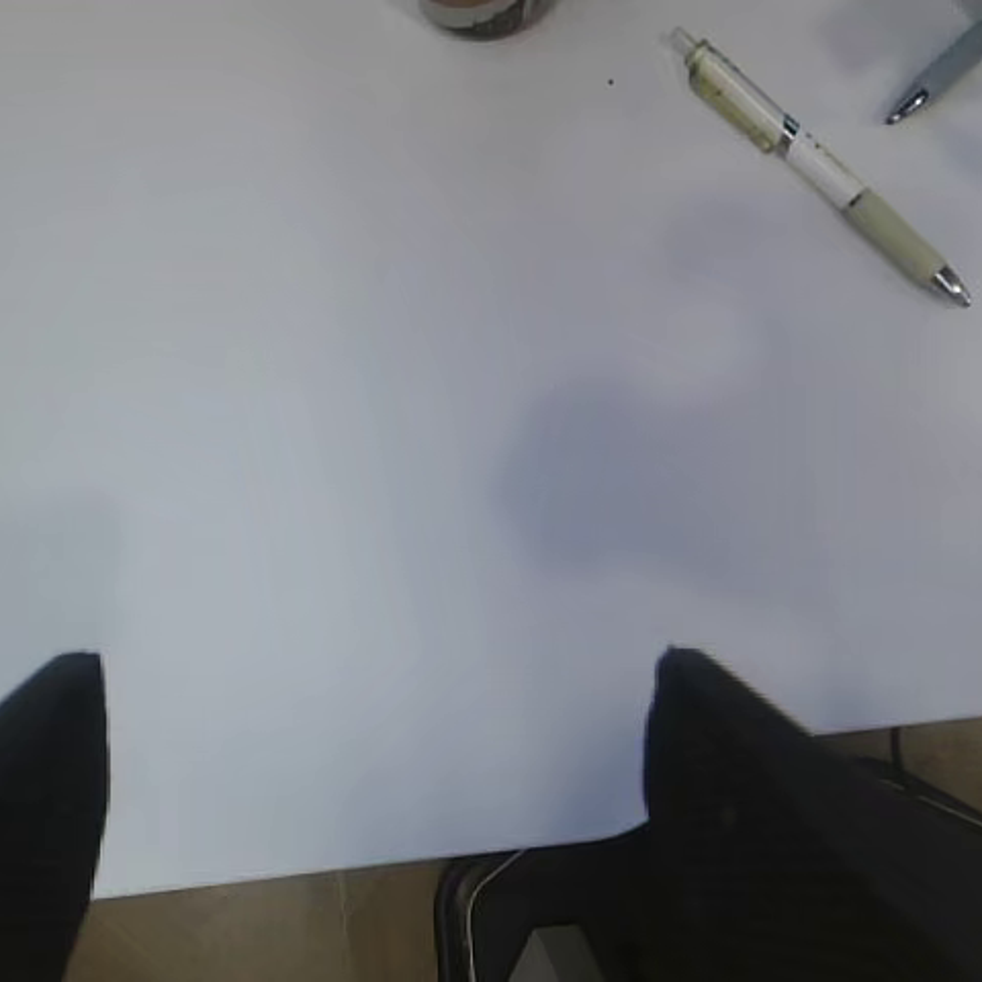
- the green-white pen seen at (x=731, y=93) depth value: 15.1 inches
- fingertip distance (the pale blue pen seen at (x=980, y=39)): 15.8 inches
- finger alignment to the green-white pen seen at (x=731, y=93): Right by 5.4 inches; up by 2.5 inches
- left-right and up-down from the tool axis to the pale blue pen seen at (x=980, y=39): Right by 9.1 inches; up by 3.3 inches
